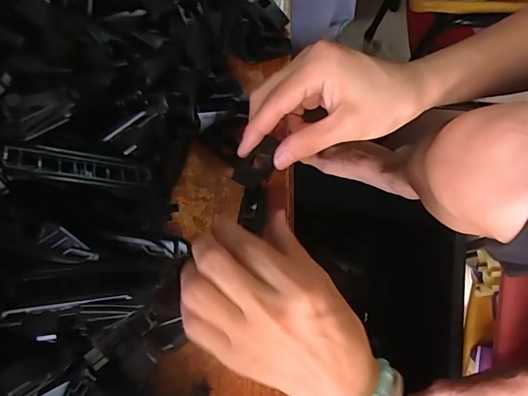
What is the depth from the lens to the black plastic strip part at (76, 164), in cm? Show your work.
Opposite edges: (2, 159), (149, 174)
Real size across the view ≈ 8.8 cm
Size in pixels = √((149 − 2)² + (174 − 159)²) = 148 px
Focal length ≈ 380 px
Depth = focal length × real size / size in pixels = 380 × 8.8 / 148 = 22.6 cm
